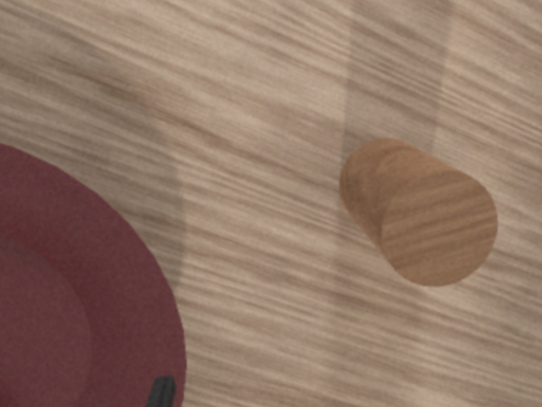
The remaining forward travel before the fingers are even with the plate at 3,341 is 0.072 m.
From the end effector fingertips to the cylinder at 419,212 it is 0.061 m.
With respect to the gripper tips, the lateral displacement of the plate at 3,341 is 0.125 m left.
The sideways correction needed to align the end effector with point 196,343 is 0.059 m left.
